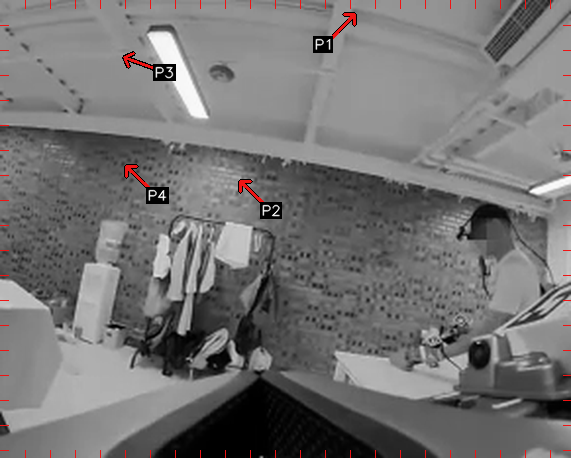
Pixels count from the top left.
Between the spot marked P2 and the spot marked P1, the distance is 209 cm.
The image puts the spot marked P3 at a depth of 254 cm.
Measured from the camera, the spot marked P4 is 331 cm away.
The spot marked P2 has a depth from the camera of 336 cm.
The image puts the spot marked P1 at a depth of 179 cm.
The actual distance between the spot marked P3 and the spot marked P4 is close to 131 cm.
